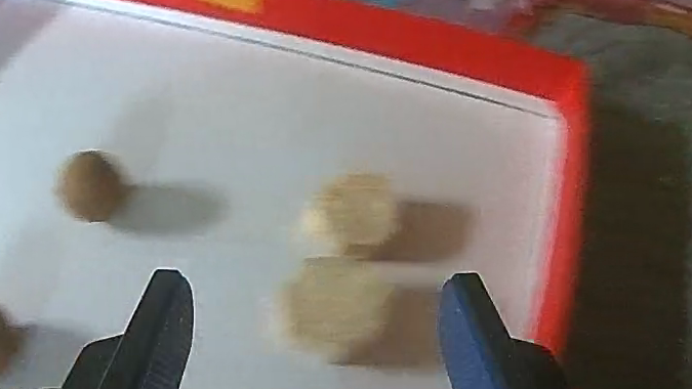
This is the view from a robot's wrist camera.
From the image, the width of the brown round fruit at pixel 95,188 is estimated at 2.1 centimetres.
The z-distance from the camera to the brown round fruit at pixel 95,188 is 17.9 centimetres.
